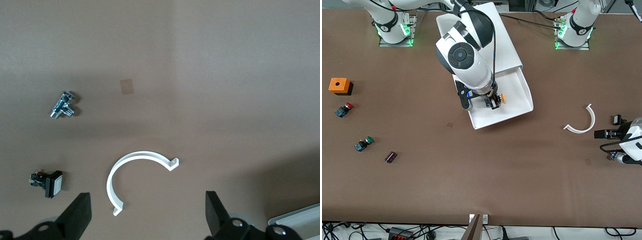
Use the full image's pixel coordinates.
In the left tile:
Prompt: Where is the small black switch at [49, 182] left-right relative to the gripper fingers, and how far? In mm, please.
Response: I'd say 227 millimetres left.

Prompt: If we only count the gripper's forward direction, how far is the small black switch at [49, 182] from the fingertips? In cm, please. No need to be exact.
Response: The small black switch at [49, 182] is 23 centimetres ahead.

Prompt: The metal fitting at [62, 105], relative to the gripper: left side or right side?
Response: My answer: left.

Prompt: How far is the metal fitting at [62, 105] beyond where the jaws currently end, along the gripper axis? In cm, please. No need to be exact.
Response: 22 centimetres more.

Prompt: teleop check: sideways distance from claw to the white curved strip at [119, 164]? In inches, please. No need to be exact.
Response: Looks like 3 inches left.

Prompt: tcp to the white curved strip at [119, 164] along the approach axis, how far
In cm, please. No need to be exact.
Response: The white curved strip at [119, 164] is 25 centimetres ahead.

